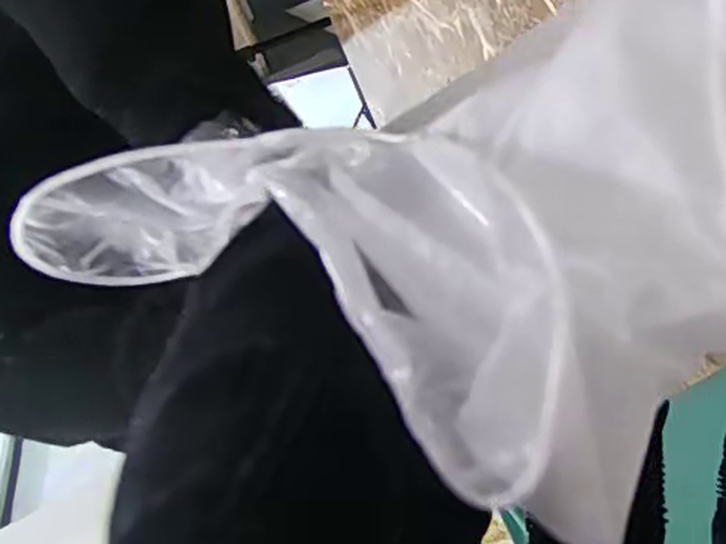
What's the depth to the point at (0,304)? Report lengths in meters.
approx. 0.167 meters

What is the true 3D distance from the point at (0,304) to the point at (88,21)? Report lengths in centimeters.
approx. 5.8 centimeters

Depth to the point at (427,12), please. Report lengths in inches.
approx. 22.2 inches

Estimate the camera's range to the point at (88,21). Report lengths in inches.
approx. 5.4 inches

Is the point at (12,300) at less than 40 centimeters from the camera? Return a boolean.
true

